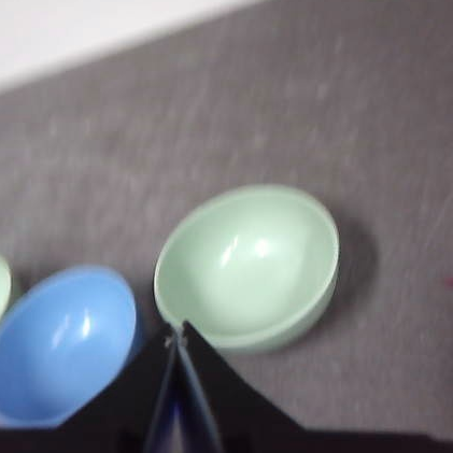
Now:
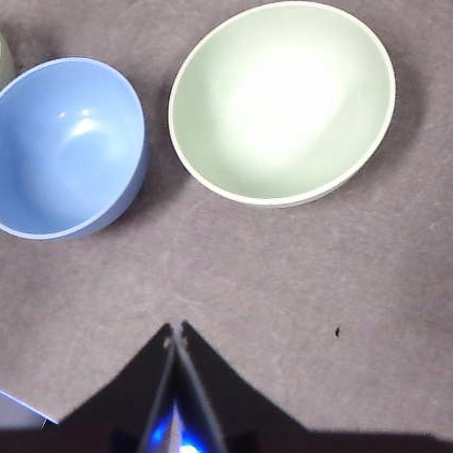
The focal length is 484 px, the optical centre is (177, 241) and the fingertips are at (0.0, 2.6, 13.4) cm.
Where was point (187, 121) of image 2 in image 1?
[171, 293]
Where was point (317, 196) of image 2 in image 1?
[300, 325]
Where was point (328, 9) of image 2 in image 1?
[270, 191]
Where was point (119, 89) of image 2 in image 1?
[115, 290]
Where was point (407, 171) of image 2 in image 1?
[380, 297]
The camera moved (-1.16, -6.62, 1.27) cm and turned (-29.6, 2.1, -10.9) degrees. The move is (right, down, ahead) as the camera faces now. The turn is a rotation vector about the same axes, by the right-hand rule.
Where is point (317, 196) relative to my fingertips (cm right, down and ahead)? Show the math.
Same point in image 1: (300, 325)
Lens distortion: small
With the camera's turn undone = (300, 325) rotated by (29.6, -2.1, 10.9) degrees = (291, 91)
Parallax in y = 91 − 196 = -105 px
Pixels from centre = 91 − 241 = -150 px
Depth = (focal length × move down − pixels from centre × move ahead) ÷ parallax = (484 × (-6.62) − (-150) × 1.27) ÷ (-105) = (-3204.08 − (-190.5)) ÷ (-105) = -3013.58 ÷ (-105) = 28.7 cm
Right of the camera = (x − centre x) × depth ÷ focal length = (317 − 177) × 28.7 ÷ 484 = 8.3 cm
Down from the camera = (y − centre y) × depth ÷ focal length = (196 − 241) × 28.7 ÷ 484 = -2.7 cm
Offset = (right, down, depth) − fingertips = (8.3, -2.7, 28.7) − (0.0, 2.6, 13.4) = (8.3, -5.3, 15.3) cm
Is that point where the fingertips would close? no
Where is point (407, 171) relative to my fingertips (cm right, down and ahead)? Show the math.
Same point in image 1: (380, 297)
Lens distortion: small
With the camera's turn undone = (380, 297) rotated by (29.6, -2.1, 10.9) degrees = (380, 78)
Parallax in y = 78 − 171 = -93 px
Pixels from centre = 78 − 241 = -163 px
Depth = (focal length × move down − pixels from centre × move ahead) ÷ parallax = (484 × (-6.62) − (-163) × 1.27) ÷ (-93) = (-3204.08 − (-207.01)) ÷ (-93) = -2997.07 ÷ (-93) = 32.2 cm
Right of the camera = (x − centre x) × depth ÷ focal length = (407 − 177) × 32.2 ÷ 484 = 15.3 cm
Down from the camera = (y − centre y) × depth ÷ focal length = (171 − 241) × 32.2 ÷ 484 = -4.7 cm
Offset = (right, down, depth) − fingertips = (15.3, -4.7, 32.2) − (0.0, 2.6, 13.4) = (15.3, -7.3, 18.8) cm
Is that point where the fingertips would close? no
